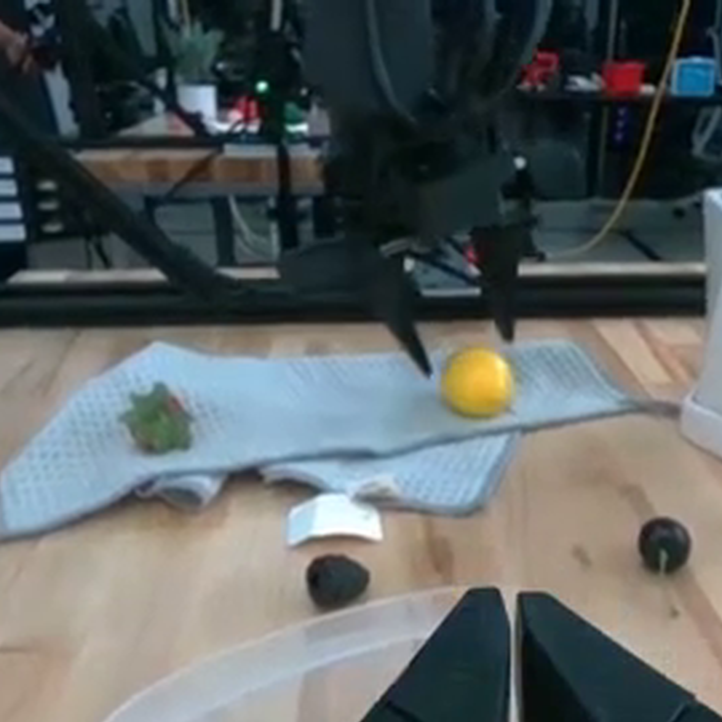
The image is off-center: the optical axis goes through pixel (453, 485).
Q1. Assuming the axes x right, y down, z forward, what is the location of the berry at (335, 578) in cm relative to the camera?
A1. (-4.8, 4.3, 37.2)

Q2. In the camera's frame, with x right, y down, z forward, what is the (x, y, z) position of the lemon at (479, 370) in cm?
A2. (2.0, -6.7, 54.0)

